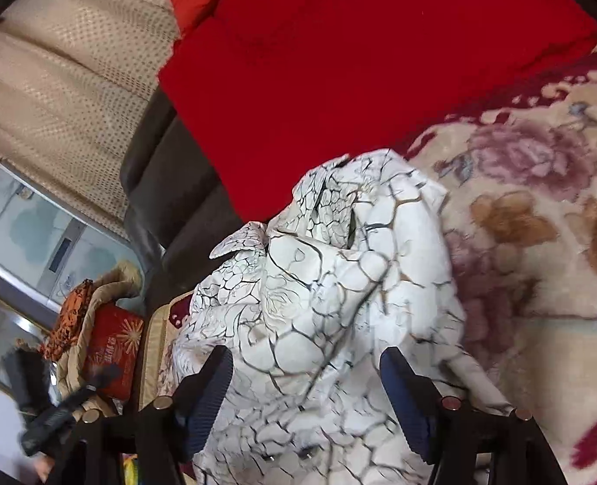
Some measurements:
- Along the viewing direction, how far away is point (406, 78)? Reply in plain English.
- Looking through the camera, point (406, 78) is about 26 cm away.
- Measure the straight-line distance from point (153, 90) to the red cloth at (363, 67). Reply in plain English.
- The direct distance between point (153, 90) and the red cloth at (363, 67) works out to 63 cm.
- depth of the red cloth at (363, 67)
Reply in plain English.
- The estimated depth of the red cloth at (363, 67) from the camera is 28 cm.
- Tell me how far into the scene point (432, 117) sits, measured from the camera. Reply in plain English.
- The depth of point (432, 117) is 27 cm.
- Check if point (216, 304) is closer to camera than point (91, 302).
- Yes.
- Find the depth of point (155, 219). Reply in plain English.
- From the lens, point (155, 219) is about 65 cm away.
